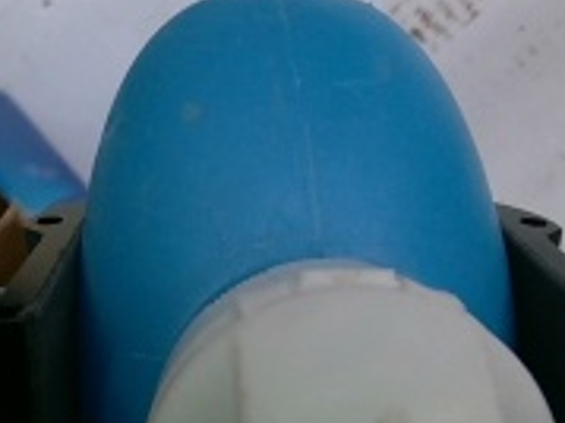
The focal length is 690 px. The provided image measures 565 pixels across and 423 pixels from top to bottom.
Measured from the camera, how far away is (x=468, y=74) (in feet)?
1.446

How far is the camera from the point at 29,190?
0.290 meters

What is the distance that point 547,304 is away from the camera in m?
0.091

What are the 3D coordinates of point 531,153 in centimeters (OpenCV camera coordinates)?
(15.5, -3.6, 44.5)

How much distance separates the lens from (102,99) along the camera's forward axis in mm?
430

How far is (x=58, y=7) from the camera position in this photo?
0.426 m

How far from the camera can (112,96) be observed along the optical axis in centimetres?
43.0

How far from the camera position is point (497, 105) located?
44.3 cm

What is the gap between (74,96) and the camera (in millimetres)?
428

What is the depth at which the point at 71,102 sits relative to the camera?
1.406 feet
